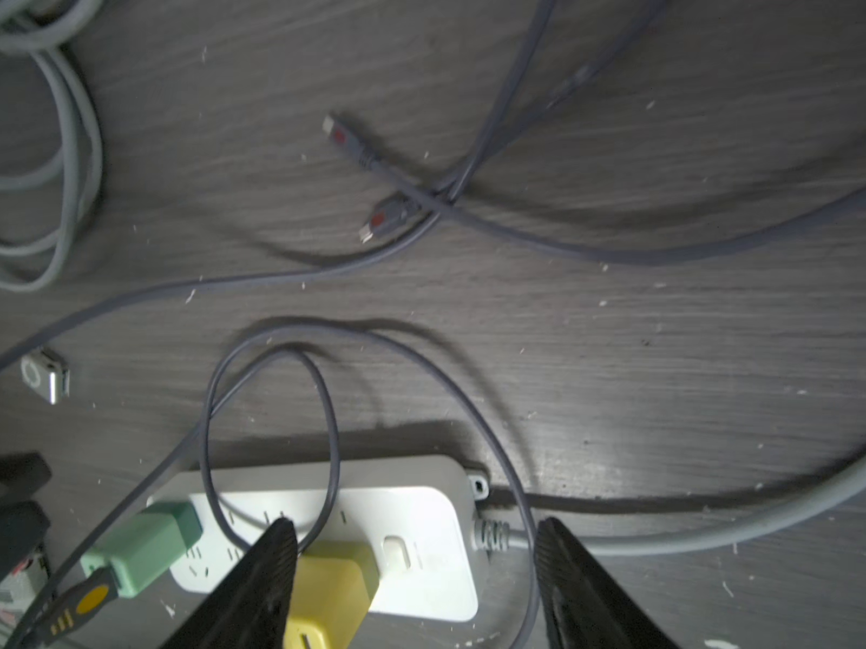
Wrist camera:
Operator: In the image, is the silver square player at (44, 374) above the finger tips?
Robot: yes
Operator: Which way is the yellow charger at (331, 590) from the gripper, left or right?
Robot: left
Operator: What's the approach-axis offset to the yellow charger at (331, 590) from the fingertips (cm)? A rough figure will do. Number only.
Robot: 4
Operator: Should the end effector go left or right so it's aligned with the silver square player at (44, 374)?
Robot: left
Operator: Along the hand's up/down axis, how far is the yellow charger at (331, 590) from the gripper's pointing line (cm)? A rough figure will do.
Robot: 9 down
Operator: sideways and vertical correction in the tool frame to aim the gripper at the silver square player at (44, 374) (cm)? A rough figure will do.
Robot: 30 left, then 7 down
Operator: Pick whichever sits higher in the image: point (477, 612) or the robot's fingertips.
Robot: the robot's fingertips
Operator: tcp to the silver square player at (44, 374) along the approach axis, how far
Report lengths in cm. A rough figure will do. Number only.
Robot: 18
